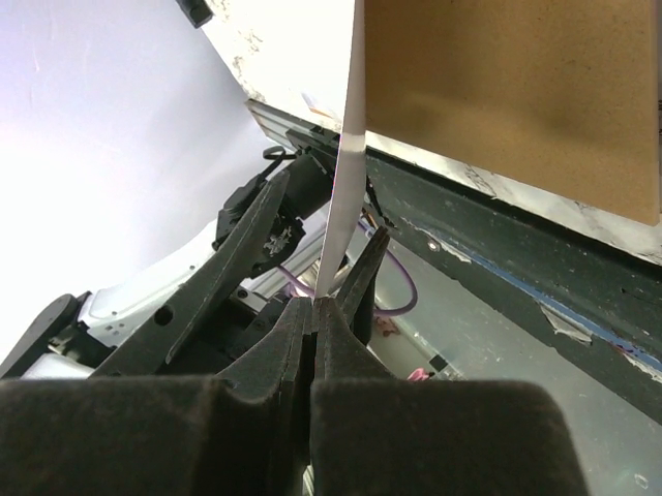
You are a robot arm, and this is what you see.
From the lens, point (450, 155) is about 21.7 centimetres away.
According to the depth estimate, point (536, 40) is 12.2 centimetres from the camera.
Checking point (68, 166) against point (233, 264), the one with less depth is point (233, 264).
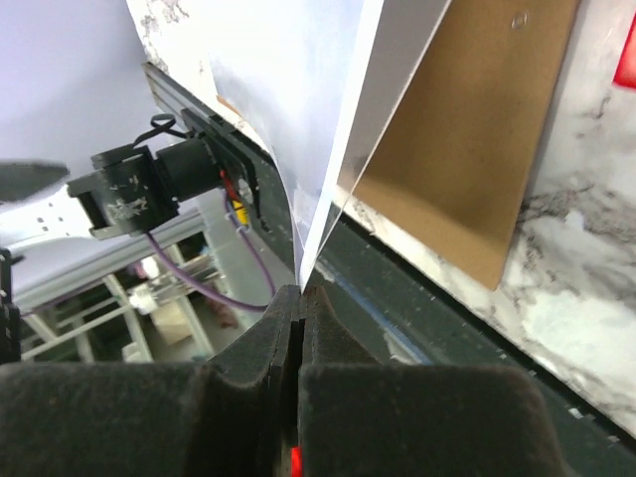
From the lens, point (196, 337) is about 256.3 centimetres away.
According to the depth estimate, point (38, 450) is 3.0 centimetres from the camera.
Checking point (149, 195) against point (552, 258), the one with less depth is point (552, 258).
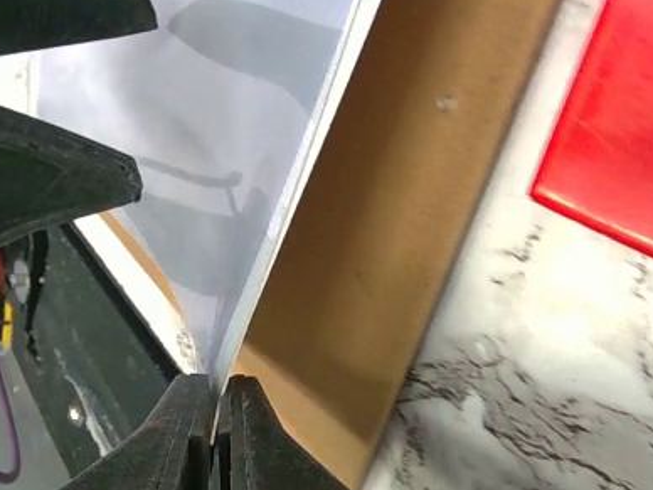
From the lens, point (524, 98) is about 12.7 centimetres away.
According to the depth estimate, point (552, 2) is 12.1 centimetres from the camera.
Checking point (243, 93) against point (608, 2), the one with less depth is point (608, 2).
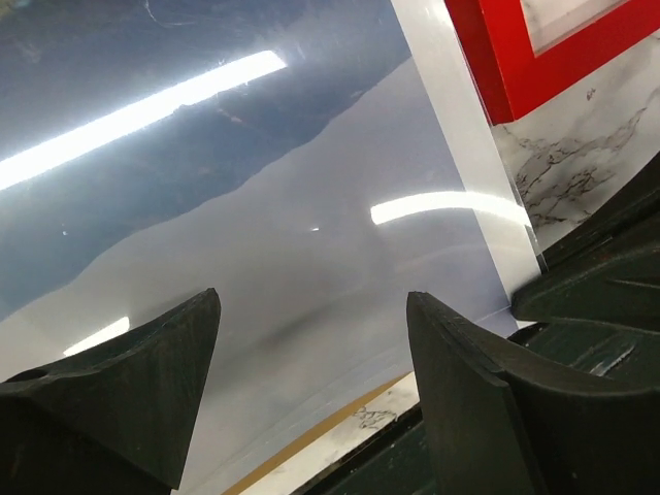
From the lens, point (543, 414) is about 5.9 centimetres away.
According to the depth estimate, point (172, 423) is 10.8 centimetres from the camera.
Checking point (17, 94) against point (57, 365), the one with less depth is point (57, 365).
